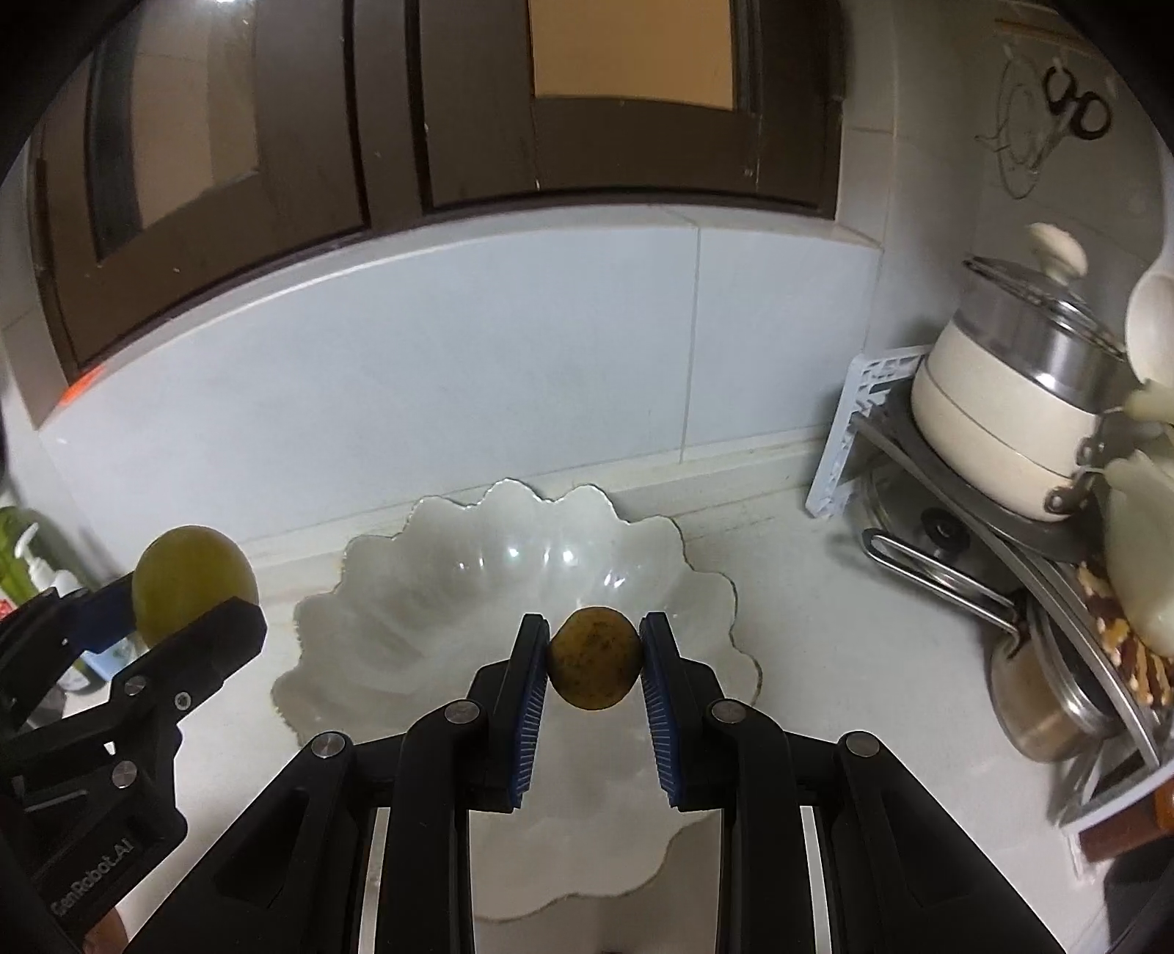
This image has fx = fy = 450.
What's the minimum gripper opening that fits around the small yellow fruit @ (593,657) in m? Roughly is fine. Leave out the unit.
0.02
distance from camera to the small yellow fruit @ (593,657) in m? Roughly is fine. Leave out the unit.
0.10
